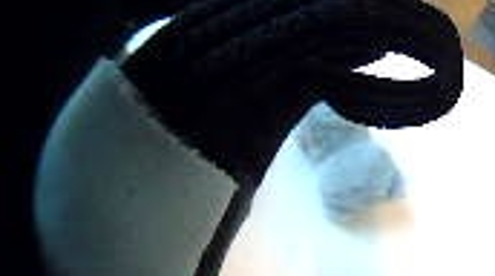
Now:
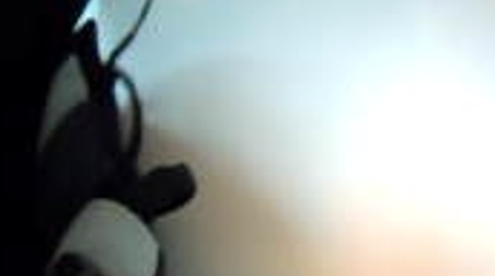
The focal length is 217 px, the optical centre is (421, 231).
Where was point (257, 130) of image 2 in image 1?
[426, 196]
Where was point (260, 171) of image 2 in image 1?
[426, 204]
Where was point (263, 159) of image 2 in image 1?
[426, 202]
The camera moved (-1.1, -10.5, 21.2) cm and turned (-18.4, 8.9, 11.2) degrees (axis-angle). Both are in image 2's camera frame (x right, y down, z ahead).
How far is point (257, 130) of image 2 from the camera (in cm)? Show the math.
In image 1: (426, 196)
Lens distortion: too large to triangulate
Depth ≈ 4.5 cm
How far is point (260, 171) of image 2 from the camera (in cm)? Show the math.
In image 1: (426, 204)
Lens distortion: too large to triangulate
Depth ≈ 4.6 cm
